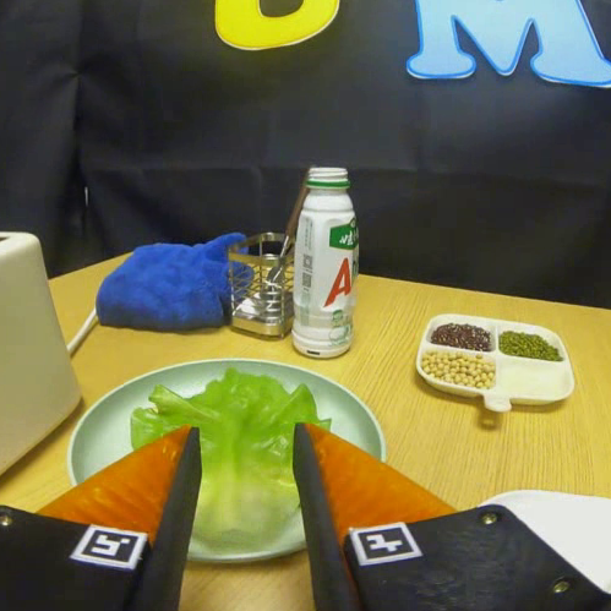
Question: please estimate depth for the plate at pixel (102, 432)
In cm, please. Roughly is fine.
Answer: 25 cm

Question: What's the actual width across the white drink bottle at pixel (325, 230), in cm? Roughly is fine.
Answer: 6 cm

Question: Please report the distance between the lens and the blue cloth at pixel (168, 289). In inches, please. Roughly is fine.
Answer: 18 in

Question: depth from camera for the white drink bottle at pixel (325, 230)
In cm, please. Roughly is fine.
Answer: 35 cm

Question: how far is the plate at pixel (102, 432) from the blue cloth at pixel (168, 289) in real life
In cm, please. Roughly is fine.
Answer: 24 cm

